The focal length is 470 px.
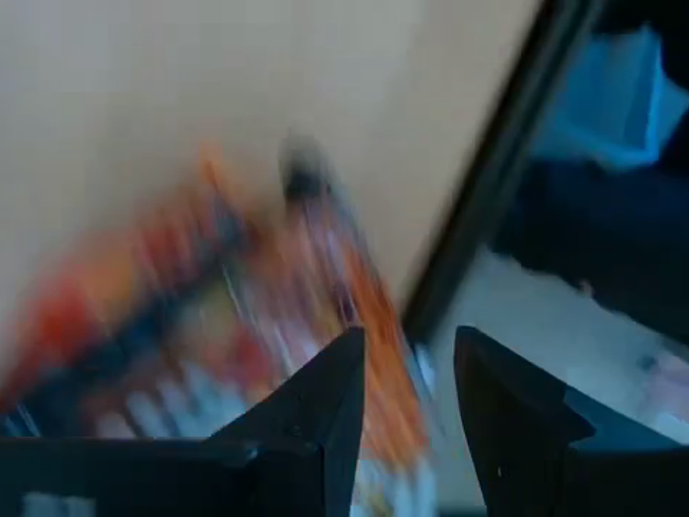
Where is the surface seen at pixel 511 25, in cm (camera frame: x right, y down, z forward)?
(7.4, -10.3, 20.2)

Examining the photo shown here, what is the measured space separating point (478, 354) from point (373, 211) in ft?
0.446

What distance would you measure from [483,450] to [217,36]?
0.530 ft

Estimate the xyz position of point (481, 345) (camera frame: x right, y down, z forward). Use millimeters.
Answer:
(28, 17, 92)

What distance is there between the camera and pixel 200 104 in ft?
0.584

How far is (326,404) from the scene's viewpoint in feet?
0.224

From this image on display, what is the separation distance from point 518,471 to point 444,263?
17.3 cm

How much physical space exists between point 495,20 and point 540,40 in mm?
25

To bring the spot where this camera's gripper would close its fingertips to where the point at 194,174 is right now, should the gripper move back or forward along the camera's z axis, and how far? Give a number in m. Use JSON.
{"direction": "forward", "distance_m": 0.078}

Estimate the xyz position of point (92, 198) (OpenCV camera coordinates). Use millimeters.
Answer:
(-95, -23, 180)

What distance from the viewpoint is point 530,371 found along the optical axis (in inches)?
3.12

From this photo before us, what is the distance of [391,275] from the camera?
234mm

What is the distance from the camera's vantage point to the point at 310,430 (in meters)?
0.061

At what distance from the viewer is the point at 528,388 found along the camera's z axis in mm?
72

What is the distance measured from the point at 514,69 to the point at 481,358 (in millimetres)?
172

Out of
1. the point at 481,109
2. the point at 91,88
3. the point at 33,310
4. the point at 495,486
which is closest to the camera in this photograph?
the point at 495,486

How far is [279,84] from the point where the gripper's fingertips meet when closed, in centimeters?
12.2

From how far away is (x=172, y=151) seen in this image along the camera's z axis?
7.14 inches

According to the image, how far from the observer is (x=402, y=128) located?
0.206 metres

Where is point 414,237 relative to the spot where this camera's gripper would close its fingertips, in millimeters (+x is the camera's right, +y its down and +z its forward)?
(20, -30, 121)

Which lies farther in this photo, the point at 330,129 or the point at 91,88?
the point at 330,129

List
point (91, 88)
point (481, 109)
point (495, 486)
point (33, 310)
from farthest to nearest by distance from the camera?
point (481, 109) > point (33, 310) > point (91, 88) > point (495, 486)

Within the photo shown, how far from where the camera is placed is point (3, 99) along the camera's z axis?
0.160 metres

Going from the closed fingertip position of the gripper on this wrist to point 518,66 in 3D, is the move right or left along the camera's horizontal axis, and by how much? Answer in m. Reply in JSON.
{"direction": "right", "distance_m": 0.066}

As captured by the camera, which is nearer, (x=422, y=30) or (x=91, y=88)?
(x=91, y=88)

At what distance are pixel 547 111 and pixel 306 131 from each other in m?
0.123

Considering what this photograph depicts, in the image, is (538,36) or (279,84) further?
(538,36)
